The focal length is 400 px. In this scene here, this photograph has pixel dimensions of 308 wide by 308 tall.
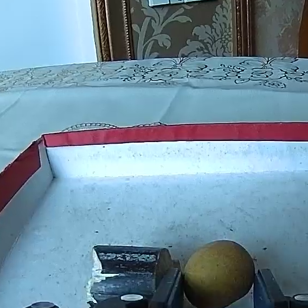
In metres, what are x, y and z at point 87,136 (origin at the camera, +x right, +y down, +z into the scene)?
(-0.045, -0.012, 0.273)

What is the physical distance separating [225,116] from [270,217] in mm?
158

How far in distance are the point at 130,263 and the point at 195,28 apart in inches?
33.43

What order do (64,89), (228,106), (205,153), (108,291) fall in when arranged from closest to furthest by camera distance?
(108,291)
(205,153)
(228,106)
(64,89)

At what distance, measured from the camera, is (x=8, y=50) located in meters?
0.807

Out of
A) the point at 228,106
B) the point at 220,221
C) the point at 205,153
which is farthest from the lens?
the point at 228,106

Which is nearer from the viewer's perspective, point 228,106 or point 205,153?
point 205,153

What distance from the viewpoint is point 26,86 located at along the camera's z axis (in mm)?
535

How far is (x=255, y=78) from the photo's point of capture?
0.466 m

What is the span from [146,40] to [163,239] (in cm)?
73.2

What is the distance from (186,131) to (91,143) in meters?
0.065

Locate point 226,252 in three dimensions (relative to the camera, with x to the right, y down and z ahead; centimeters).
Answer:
(2.6, 3.6, 14.5)

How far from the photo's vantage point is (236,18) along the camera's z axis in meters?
0.972

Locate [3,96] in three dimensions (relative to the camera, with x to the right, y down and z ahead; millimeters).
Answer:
(-200, -76, 508)

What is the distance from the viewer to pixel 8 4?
0.768 meters

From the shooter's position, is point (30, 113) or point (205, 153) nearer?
point (205, 153)

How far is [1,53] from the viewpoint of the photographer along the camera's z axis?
0.805 m

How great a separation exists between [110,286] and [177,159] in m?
0.136

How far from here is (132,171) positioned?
27.8 cm

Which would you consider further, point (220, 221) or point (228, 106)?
point (228, 106)

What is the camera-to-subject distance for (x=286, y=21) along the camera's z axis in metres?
1.118

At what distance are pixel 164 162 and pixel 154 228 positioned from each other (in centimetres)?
5.8

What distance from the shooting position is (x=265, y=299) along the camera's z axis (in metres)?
0.108
